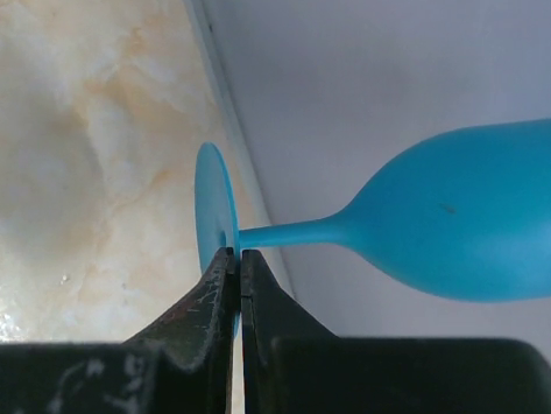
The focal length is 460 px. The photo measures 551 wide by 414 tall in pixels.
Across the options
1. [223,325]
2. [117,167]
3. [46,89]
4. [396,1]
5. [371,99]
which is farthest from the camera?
[371,99]

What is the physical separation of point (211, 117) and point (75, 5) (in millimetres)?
101

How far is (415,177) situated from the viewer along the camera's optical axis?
0.590ft

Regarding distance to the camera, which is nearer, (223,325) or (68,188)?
(223,325)

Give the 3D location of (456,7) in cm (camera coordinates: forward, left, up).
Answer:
(23.6, -9.3, 10.3)

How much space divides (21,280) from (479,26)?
0.829 feet

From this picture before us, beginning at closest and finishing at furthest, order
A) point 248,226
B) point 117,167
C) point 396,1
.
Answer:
point 117,167, point 396,1, point 248,226

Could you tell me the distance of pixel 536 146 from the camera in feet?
0.599

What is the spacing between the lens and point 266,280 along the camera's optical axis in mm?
110

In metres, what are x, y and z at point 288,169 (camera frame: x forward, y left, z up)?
(0.350, -0.009, 0.029)

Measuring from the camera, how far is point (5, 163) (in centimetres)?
18.6

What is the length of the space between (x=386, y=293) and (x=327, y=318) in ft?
0.218

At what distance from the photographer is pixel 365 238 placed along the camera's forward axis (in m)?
0.179

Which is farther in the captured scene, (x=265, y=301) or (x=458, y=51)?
(x=458, y=51)

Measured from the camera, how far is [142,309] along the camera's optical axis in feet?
0.817

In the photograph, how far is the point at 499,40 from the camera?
23.3 cm

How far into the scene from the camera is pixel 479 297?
182mm

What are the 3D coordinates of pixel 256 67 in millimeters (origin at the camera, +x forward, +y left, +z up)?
(316, 13, 98)

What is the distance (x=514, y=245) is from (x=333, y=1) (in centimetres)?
17.6

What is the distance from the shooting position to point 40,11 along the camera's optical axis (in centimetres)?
19.2

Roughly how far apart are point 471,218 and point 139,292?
0.555 feet

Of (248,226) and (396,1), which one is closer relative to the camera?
(396,1)

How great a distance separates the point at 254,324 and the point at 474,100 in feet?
0.723
